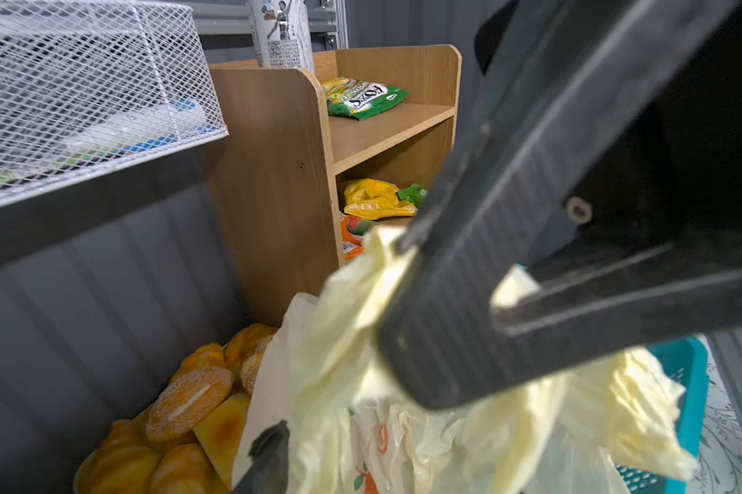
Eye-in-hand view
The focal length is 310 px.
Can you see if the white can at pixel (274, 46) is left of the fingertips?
Yep

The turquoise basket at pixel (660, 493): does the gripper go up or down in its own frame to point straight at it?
Down

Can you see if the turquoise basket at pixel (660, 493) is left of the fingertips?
Nope

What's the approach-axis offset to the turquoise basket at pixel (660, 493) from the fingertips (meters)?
0.097 meters

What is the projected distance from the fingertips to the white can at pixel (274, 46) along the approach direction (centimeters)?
29.7 centimeters

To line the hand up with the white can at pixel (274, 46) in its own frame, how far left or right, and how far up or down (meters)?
Left by 0.089 meters / up by 0.136 meters

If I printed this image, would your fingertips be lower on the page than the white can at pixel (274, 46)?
Yep

